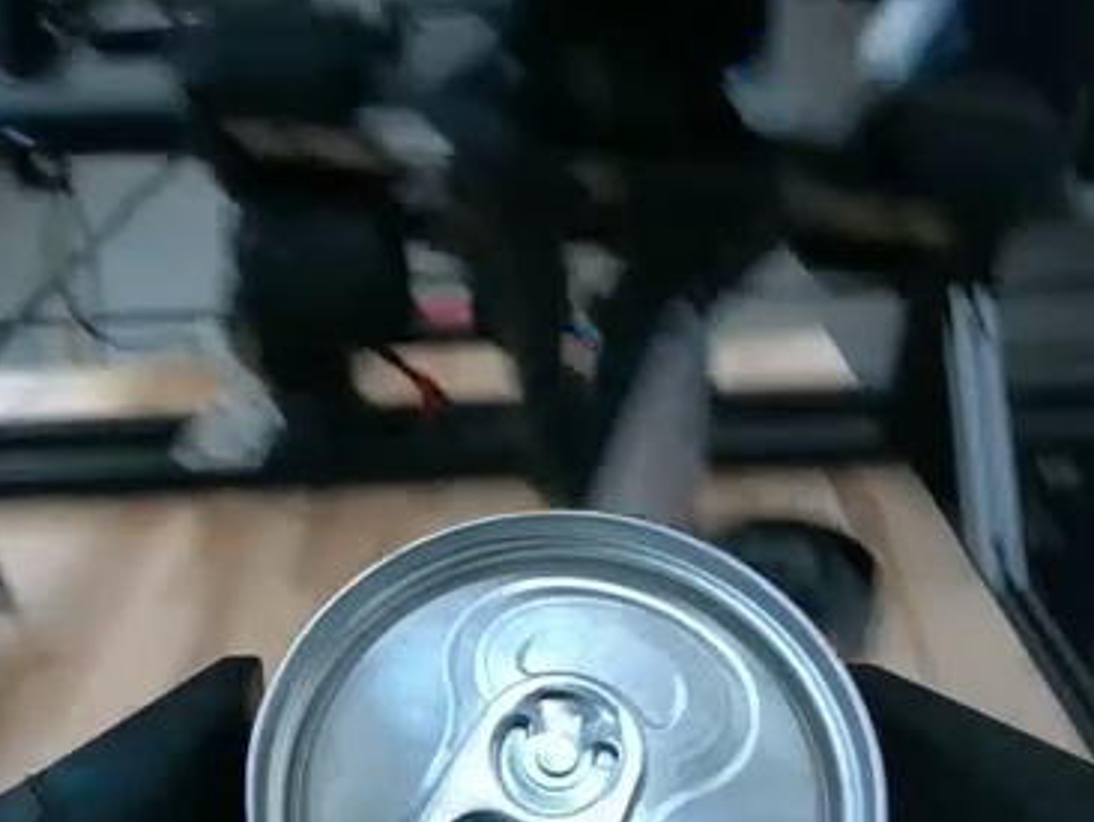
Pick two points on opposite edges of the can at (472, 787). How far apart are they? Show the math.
Physical size: about 5.4 cm
Edges: (246, 787), (883, 787)
Apparent size = 883 - 246 = 637 px
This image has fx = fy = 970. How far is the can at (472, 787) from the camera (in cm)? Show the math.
Distance = focal length * physical size / apparent size = 970 * 5.4 / 637 = 8.2 cm
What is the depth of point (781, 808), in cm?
8.0
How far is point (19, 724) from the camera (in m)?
0.46
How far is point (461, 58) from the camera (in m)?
0.21
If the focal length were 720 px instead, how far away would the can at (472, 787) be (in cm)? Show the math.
Distance = focal length * physical size / apparent size = 720 * 5.4 / 637 = 6.1 cm
